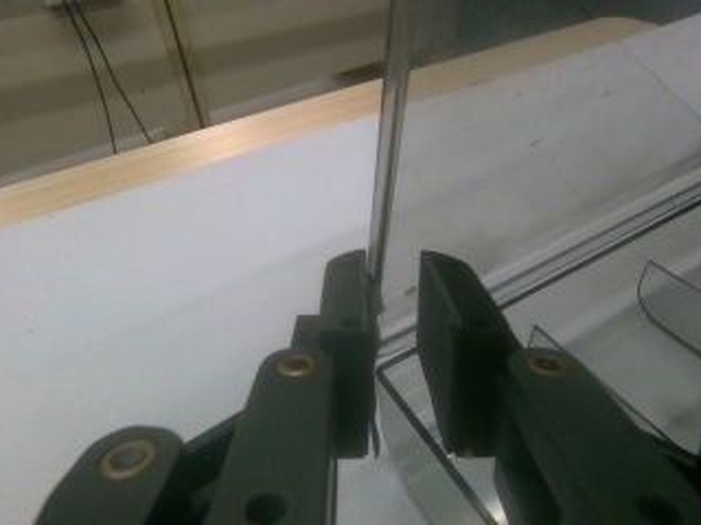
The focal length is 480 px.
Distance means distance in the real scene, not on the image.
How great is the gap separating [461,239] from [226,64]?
1.388m

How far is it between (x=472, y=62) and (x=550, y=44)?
0.019m

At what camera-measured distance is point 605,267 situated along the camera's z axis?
0.565 feet

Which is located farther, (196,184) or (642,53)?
(196,184)

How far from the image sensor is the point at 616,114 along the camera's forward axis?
120 millimetres

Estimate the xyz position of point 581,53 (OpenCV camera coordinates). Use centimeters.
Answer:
(4.5, -4.1, 9.3)

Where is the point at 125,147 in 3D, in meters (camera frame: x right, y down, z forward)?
(-0.618, -0.317, 1.299)

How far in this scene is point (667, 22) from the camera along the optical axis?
0.329 feet

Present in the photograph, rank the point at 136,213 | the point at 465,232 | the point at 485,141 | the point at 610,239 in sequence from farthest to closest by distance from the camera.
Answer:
1. the point at 136,213
2. the point at 610,239
3. the point at 465,232
4. the point at 485,141

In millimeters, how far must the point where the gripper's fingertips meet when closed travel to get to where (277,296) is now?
110

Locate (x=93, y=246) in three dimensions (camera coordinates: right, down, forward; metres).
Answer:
(-0.137, -0.009, 0.251)

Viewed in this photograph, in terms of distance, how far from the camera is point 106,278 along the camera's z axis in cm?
23.1

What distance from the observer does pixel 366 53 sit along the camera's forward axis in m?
1.551

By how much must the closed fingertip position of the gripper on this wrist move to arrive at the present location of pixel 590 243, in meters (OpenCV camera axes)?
(0.076, -0.014, 0.054)

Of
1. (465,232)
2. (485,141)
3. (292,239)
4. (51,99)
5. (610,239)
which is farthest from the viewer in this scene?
(51,99)

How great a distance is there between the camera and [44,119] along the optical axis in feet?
3.830

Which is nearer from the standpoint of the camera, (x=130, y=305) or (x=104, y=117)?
(x=130, y=305)

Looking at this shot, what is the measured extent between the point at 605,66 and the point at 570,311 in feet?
0.350

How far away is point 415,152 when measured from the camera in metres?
0.087

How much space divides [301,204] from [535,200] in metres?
0.159

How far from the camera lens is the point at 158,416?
173mm

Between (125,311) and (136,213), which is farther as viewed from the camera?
(136,213)

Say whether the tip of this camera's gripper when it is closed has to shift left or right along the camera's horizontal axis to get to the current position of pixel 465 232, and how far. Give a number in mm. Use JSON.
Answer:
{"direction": "right", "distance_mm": 20}

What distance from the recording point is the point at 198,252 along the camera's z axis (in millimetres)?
242

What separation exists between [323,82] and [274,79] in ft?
0.560

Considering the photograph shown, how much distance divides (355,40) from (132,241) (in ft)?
4.714

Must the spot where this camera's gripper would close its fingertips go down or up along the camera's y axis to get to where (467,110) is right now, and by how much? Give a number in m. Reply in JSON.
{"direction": "up", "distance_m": 0.035}
